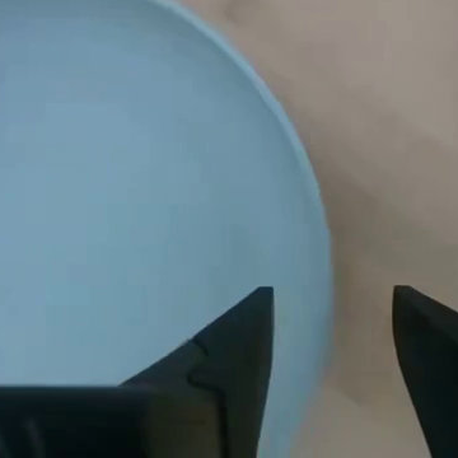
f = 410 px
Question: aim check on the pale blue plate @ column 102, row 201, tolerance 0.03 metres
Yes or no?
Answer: no

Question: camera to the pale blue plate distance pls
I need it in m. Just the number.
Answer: 0.143

